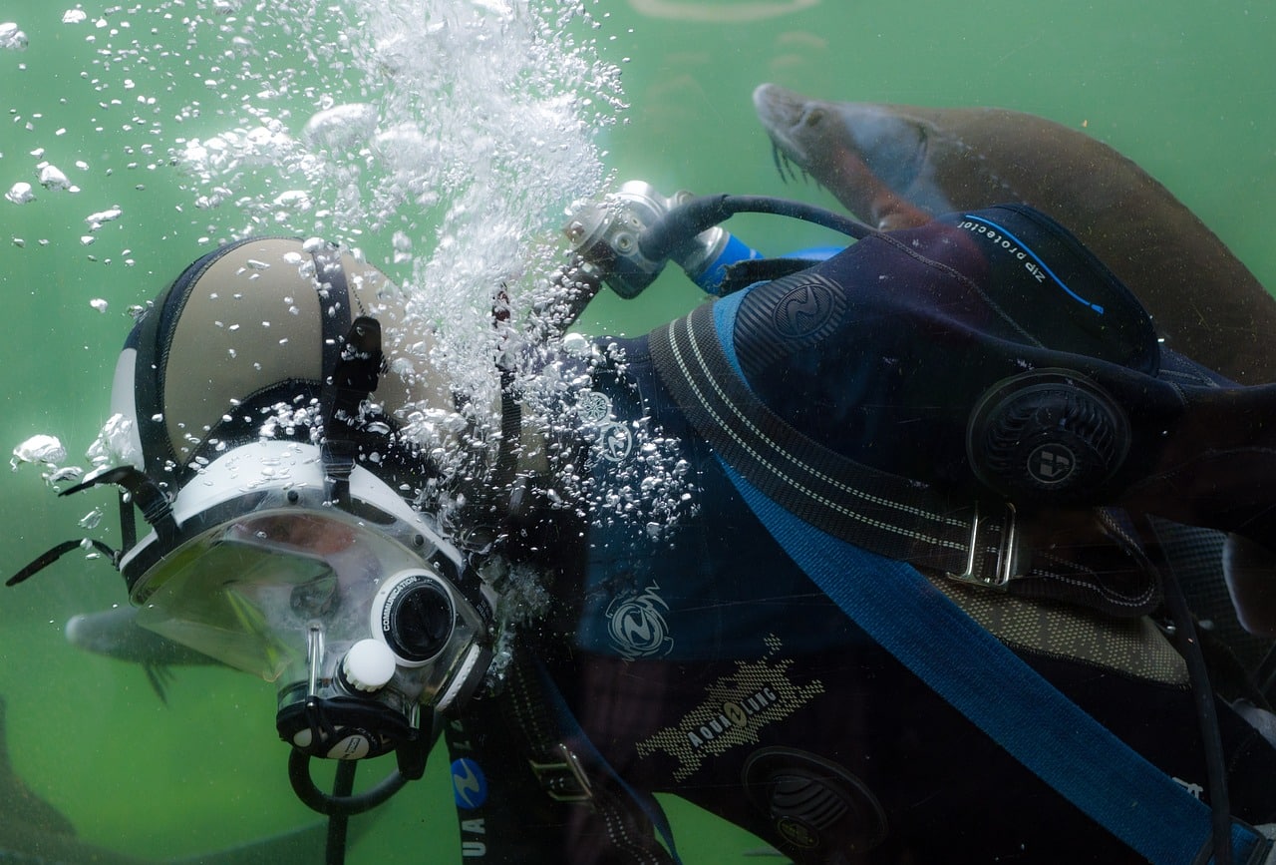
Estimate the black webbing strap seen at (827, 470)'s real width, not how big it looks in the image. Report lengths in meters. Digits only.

0.046

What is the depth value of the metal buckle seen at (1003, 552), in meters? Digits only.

0.609

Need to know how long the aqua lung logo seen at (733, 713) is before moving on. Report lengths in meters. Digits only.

0.134

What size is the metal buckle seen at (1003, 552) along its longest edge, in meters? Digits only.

0.053

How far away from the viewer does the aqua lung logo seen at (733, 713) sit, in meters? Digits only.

0.683

